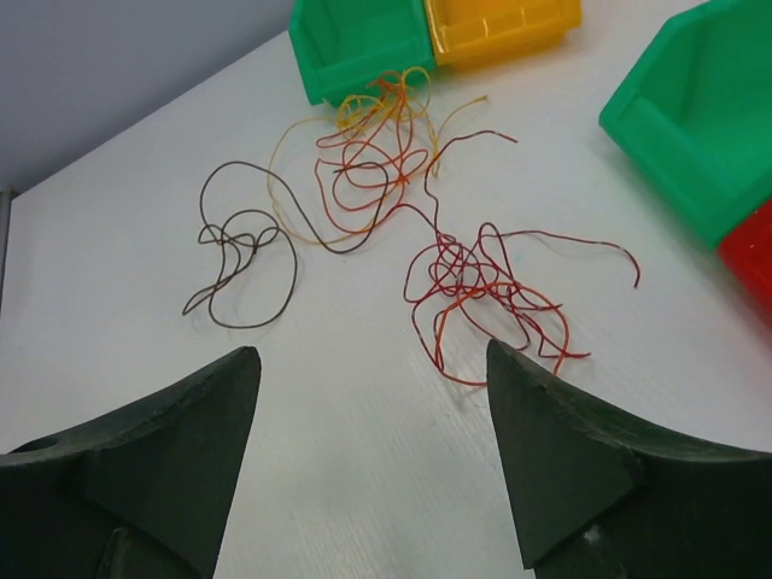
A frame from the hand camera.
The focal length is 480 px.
Query: If the jaws kept going straight ahead, would they pass within 49 mm of the yellow bin at 473,33?
Result: no
Query: Which direction and how far sideways to align the fingertips with the glossy plastic red bin at 746,247? Give it in millimetres.
Result: Roughly 177 mm to the right.
Query: How far away from the viewer does the yellow bin at 473,33 sit? Give it in millimetres.
Result: Somewhere near 395 mm.
Query: Give the along-axis distance from the fingertip plane to the glossy plastic red bin at 746,247. Give it in millimetres.
Result: I'd say 80 mm.
